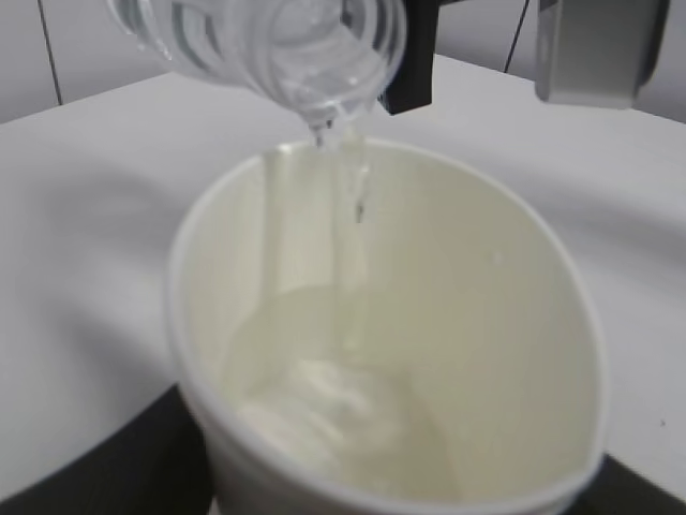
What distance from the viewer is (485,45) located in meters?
0.634

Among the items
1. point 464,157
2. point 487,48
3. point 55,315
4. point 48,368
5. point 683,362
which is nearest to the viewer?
point 48,368

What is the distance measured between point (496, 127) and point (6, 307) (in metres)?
0.398

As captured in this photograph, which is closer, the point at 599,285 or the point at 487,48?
the point at 599,285

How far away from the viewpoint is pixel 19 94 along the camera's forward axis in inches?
15.14

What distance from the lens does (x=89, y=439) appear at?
0.186 m

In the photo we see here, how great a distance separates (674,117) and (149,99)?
20.89 inches

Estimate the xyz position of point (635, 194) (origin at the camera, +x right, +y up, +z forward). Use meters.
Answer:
(0.217, 0.034, 0.396)

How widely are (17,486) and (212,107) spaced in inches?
12.76

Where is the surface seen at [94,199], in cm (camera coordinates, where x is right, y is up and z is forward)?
(-14.3, 2.4, 30.7)

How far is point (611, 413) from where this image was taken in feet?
0.734

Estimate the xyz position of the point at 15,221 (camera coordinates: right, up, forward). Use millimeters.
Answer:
(-173, 10, 282)

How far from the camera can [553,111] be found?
530 millimetres

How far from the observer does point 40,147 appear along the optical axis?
0.348 metres

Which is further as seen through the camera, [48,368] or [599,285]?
[599,285]

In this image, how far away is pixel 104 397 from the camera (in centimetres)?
20.0

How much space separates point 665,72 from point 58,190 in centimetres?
57.5

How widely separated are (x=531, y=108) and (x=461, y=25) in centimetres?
18.0

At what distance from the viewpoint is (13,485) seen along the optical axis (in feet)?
0.556

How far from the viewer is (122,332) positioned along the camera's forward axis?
0.227 metres

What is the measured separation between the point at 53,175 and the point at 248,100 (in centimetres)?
18.3

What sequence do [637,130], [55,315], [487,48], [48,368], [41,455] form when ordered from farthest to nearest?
[487,48]
[637,130]
[55,315]
[48,368]
[41,455]
